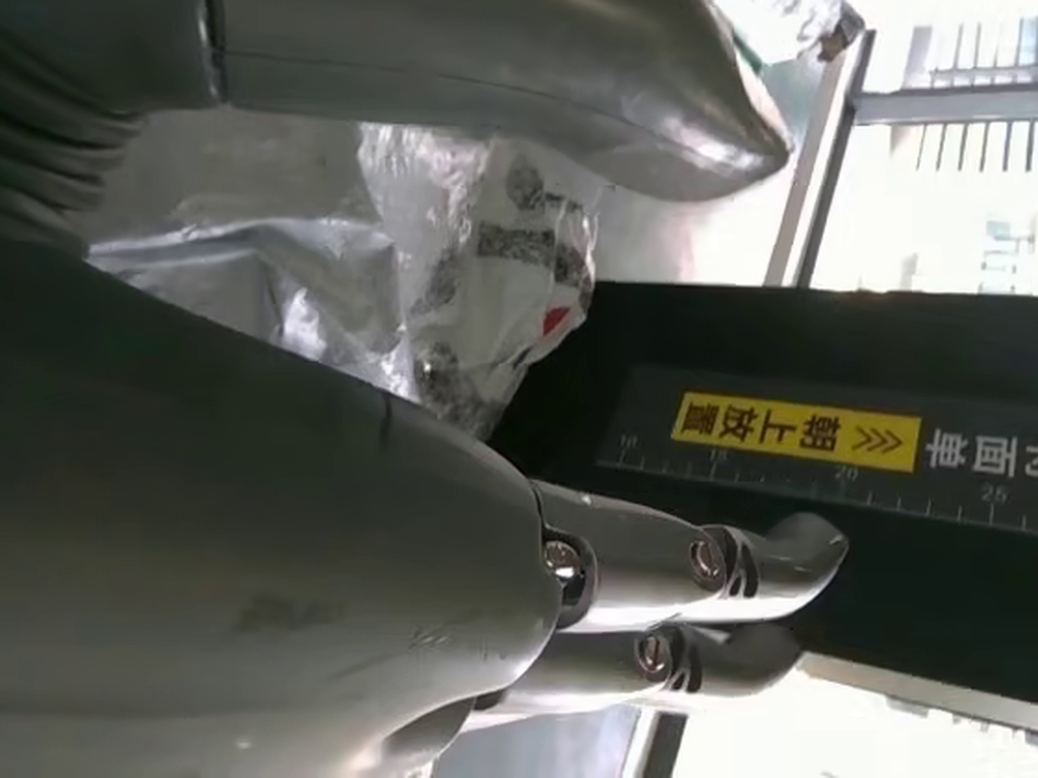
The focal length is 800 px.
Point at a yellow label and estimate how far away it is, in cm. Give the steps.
Position in the image: (725, 421)
Endpoints: (680, 413), (917, 445)
Size in the image = sqrt((917 - 680)^2 + (445 - 413)^2) = 239 px
True size: about 8.9 cm
Distance from the camera = focal length * true size / size in the image = 800 * 8.9 / 239 = 29.8 cm
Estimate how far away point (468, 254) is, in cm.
25.6
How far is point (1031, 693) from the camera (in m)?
0.224
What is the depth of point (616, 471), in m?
0.310
